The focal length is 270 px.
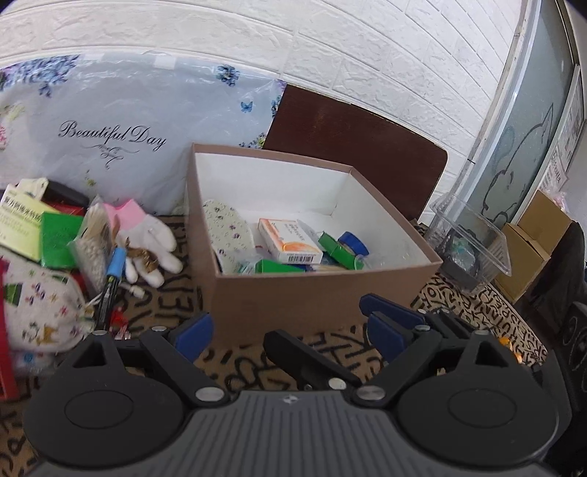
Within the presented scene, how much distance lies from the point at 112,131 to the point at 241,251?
0.261 m

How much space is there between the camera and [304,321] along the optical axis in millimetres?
286

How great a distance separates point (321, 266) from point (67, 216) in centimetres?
34.1

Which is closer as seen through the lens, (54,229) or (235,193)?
(54,229)

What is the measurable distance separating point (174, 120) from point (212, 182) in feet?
0.393

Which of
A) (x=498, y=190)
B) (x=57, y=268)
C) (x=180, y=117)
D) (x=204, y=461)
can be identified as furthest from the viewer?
(x=498, y=190)

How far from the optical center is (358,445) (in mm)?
42

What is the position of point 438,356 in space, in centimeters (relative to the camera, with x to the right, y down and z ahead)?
(5.4, 3.9, 8.1)

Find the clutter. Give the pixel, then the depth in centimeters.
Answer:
(110, 250), 27.3 centimeters

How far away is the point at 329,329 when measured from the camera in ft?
1.088

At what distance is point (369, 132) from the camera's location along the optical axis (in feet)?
1.550

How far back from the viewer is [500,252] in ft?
1.695

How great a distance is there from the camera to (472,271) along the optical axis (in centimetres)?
49.6

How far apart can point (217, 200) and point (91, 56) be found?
314 mm

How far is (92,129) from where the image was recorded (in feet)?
0.932

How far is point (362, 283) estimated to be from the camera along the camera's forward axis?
0.876 ft

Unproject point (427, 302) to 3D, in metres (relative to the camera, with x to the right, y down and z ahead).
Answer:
(0.251, 0.098, 0.442)

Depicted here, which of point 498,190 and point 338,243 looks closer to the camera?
point 338,243
